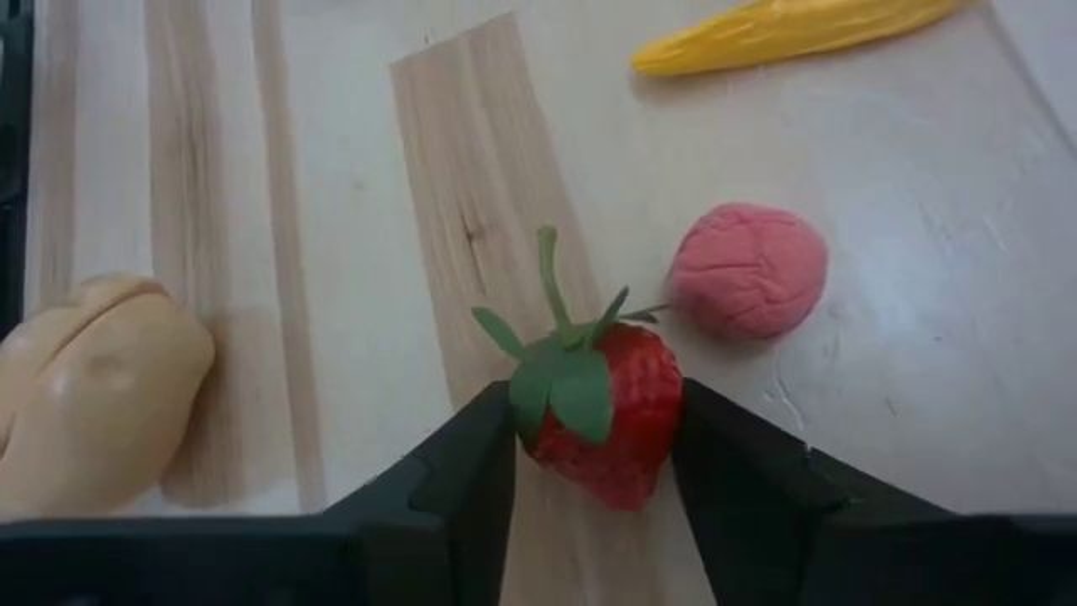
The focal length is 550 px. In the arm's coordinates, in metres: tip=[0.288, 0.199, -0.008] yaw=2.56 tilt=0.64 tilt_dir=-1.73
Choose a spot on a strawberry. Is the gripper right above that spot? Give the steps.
Strawberry: at (599, 409)
Spot straight below the gripper: (594, 399)
Gap right in the picture: about 0.005 m
Gap up in the picture: about -0.003 m
Picture right, in the arm's axes = (cos(yaw), sin(yaw)) = (cos(2.56), sin(2.56)) = (-0.836, 0.549)
Picture up, in the arm's axes = (-sin(yaw), cos(yaw)) = (-0.549, -0.836)
Move = gap right * picture right + gap up * picture up = 0.005 * (-0.836, 0.549) + (-0.003) * (-0.549, -0.836) = (-0.003, 0.005) m
New position = tip + move = (0.288, 0.199) + (-0.003, 0.005) = (0.285, 0.204) m
Distance to move = sqrt((-0.003)^2 + 0.005^2) = 0.006 m
Lined up (within 0.02 m)? 0.006 < 0.02, so yes
